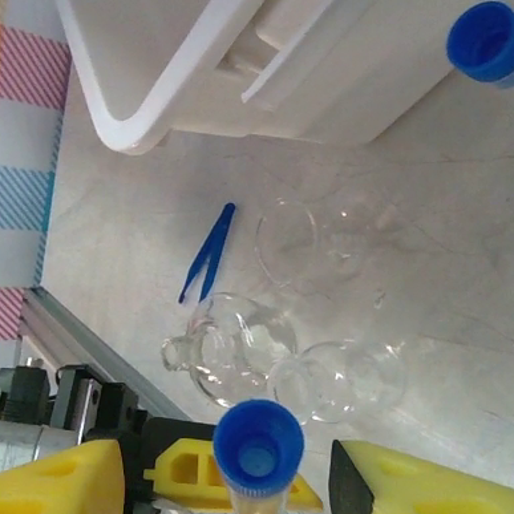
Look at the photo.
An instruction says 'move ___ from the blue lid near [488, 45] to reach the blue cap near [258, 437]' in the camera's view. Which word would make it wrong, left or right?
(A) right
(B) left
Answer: A
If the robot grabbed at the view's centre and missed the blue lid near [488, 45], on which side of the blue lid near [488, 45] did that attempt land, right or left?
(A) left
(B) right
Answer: A
